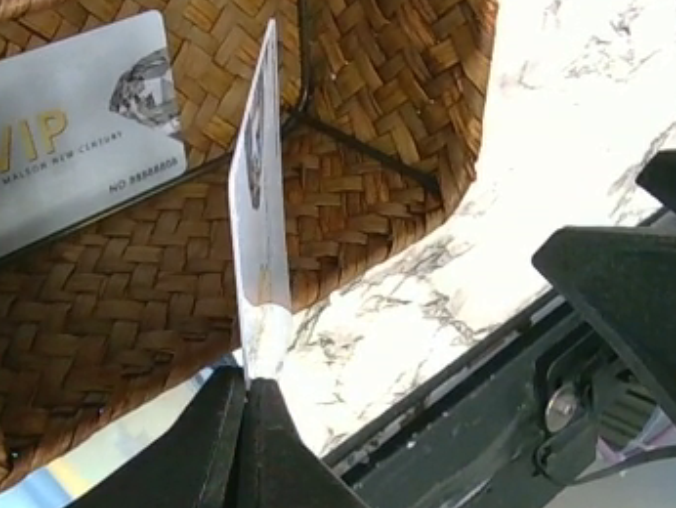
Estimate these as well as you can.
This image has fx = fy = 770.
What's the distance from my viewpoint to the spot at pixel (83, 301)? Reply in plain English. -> Along the camera's viewing axis, the spot at pixel (83, 301) is 0.202 m out.
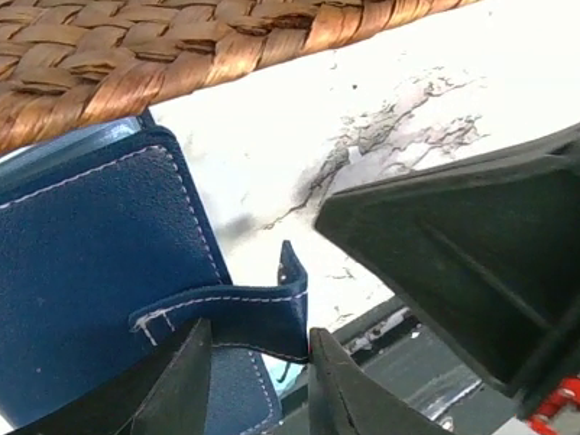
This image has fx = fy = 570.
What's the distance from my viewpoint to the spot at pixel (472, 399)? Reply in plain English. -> Along the camera's viewing axis, the spot at pixel (472, 399) is 0.323 m out.
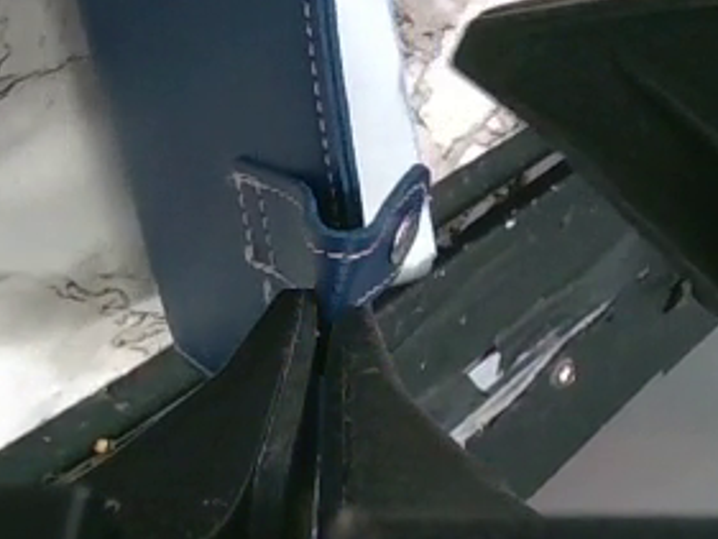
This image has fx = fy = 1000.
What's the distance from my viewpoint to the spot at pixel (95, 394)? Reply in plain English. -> Along the camera's viewing axis, the spot at pixel (95, 394) is 0.248 m out.
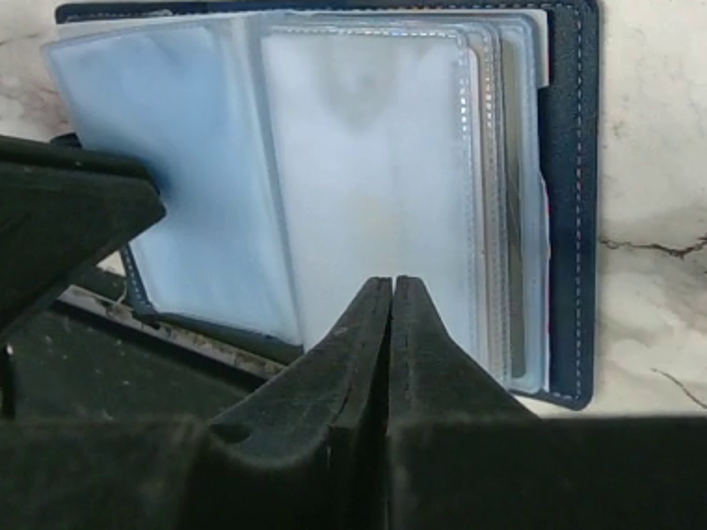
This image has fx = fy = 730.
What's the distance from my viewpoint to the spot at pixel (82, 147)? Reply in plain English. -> Along the camera's viewing axis, the spot at pixel (82, 147) is 0.215 m out.
